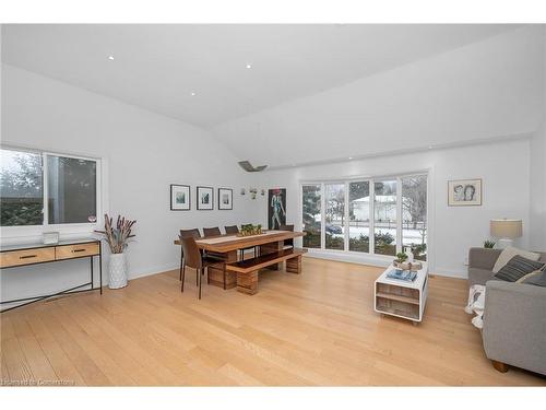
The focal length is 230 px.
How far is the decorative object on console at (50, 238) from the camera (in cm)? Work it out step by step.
Opposite edges: (42, 237), (59, 237)
Actual span ≈ 22.3 cm
Span in the image = 59 - 42 = 17 px
Distance from the camera = focal length · actual span / span in the image = 230 · 22.3 / 17 = 301.7 cm
